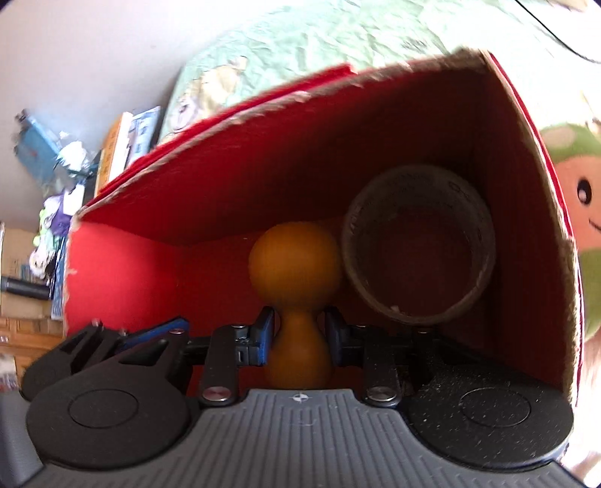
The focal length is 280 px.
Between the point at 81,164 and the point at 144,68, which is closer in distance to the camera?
the point at 144,68

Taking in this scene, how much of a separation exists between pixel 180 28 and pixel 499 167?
549mm

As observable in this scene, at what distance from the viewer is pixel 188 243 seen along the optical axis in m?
0.276

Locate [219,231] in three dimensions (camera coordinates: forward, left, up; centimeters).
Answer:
(24.3, 7.4, 1.0)

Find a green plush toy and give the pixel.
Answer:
(575,210)

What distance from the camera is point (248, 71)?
0.324 m

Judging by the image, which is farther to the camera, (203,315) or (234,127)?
(203,315)

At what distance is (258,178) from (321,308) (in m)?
0.079

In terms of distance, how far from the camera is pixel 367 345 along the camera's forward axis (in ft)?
0.262

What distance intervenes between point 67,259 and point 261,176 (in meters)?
0.177

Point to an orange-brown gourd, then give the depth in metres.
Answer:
[295, 259], 0.120 metres

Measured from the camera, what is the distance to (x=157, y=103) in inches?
21.16

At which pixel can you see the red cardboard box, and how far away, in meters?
[124,278], 0.221 meters

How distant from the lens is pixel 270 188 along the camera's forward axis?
0.165 m

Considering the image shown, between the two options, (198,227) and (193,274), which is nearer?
(198,227)

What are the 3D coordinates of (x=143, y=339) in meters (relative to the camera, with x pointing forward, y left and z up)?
(0.151, 0.102, -0.062)

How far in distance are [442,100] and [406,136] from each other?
2.8 centimetres

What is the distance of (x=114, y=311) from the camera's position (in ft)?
0.668

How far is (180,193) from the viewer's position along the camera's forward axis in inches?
6.40

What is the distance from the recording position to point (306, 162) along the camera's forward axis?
138mm
